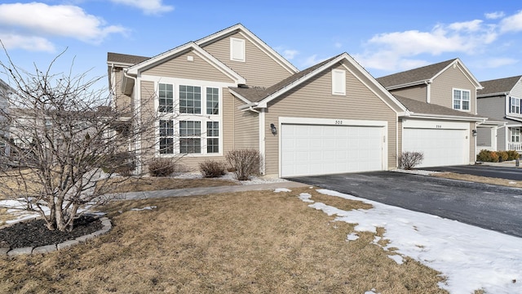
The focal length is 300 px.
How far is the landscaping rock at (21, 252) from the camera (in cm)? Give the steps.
Opposite edges: (7, 253), (32, 249)
Physical size ≈ 36.4 cm
Size in the image = √((32 − 7)² + (253 − 249)²) = 25 px
Distance from the camera = focal length × physical size ÷ size in the image = 300 × 36.4 ÷ 25 = 436.8 cm
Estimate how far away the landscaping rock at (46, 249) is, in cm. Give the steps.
Opposite edges: (32, 251), (56, 247)
Physical size ≈ 36.7 cm
Size in the image = √((56 − 32)² + (251 − 247)²) = 24 px
Distance from the camera = focal length × physical size ÷ size in the image = 300 × 36.7 ÷ 24 = 458.8 cm
